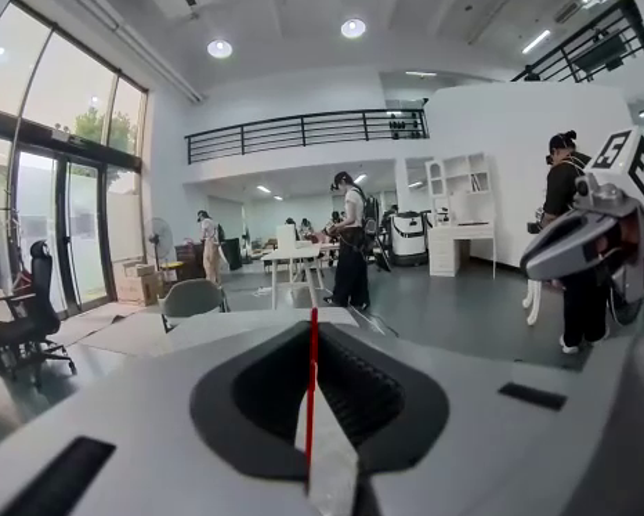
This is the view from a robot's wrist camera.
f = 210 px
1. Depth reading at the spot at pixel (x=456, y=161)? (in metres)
Approximately 2.98 m.
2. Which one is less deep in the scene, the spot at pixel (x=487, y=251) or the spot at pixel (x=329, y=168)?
The spot at pixel (x=487, y=251), it seems.
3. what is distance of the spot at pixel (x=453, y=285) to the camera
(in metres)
2.85 m, roughly.
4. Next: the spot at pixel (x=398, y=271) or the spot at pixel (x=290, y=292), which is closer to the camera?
That's the spot at pixel (x=290, y=292).
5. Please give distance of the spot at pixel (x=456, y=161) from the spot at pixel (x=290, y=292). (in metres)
It's about 3.58 m.
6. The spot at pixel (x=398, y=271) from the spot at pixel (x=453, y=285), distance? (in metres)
Roughly 1.22 m.
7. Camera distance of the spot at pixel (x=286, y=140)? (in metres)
4.24 m.
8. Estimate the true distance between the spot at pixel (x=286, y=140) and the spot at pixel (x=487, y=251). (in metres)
That's roughly 4.71 m.
